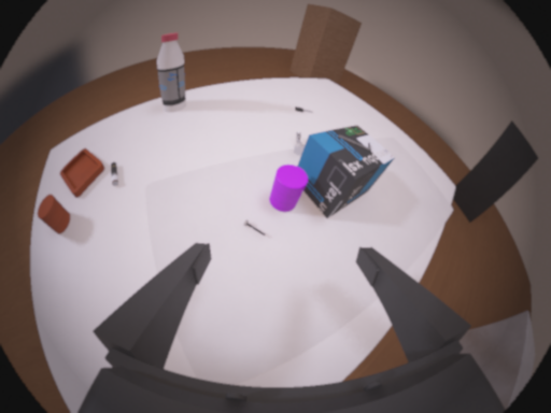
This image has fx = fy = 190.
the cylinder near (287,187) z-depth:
7 inches
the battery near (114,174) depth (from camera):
8 inches
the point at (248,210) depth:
9 inches
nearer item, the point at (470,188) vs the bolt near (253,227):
The bolt near (253,227)
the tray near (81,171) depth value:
8 inches
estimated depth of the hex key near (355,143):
8 inches
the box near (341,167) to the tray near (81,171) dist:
15 inches
